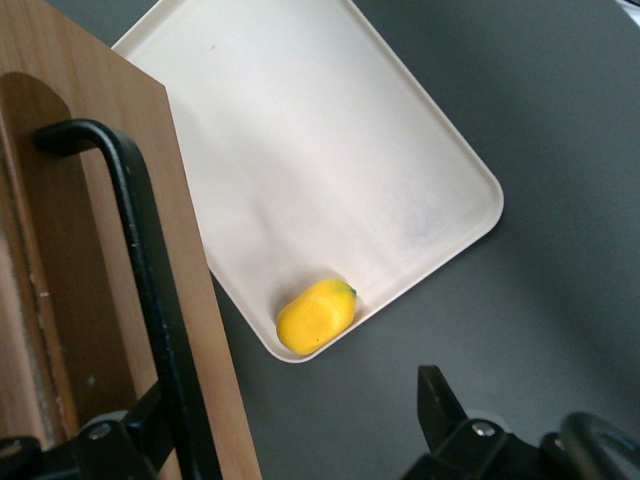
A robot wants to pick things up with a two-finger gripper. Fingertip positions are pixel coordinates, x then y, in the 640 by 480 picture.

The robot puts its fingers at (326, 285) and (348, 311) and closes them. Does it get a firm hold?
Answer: No

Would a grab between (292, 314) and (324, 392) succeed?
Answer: No

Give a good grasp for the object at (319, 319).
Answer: [[297, 282], [341, 343]]

